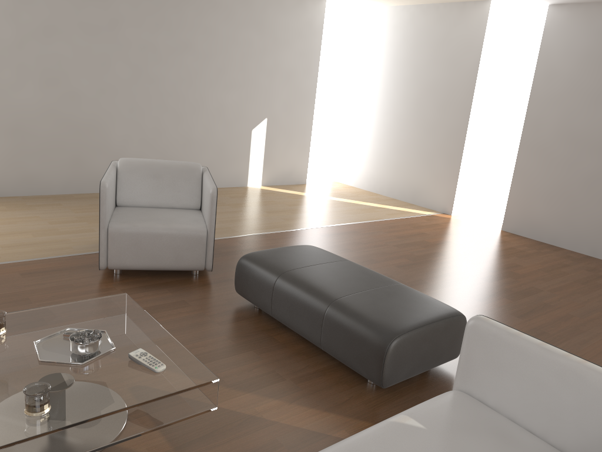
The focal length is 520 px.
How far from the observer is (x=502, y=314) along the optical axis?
364 cm

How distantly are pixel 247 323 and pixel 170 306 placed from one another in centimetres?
50

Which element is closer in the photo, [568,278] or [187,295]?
[187,295]

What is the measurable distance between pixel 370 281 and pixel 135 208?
196cm

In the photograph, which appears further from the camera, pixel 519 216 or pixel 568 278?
pixel 519 216

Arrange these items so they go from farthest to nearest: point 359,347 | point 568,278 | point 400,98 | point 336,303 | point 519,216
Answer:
point 400,98 → point 519,216 → point 568,278 → point 336,303 → point 359,347

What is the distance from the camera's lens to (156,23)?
19.0 feet

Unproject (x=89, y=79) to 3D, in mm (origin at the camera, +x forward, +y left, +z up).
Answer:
(5489, 2225, 1544)

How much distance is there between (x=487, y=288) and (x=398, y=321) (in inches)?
75.3

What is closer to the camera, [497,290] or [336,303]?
[336,303]

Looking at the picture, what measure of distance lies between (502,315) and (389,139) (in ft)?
13.8

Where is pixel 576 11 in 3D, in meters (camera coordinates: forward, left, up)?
(5.37, -2.84, 2.21)

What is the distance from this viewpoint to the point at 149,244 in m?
3.51

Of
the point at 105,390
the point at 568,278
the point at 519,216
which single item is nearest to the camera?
the point at 105,390

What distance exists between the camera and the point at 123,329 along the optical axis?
7.31ft

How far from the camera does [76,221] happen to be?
4.71 metres

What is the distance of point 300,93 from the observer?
730 centimetres

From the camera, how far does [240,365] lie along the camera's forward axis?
2.62 meters

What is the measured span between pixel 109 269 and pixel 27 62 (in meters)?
2.71

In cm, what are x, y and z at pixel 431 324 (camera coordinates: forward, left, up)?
(256, -64, -48)

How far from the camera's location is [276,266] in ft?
10.1

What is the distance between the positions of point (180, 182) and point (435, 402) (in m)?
2.82

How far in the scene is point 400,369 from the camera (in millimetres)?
2472
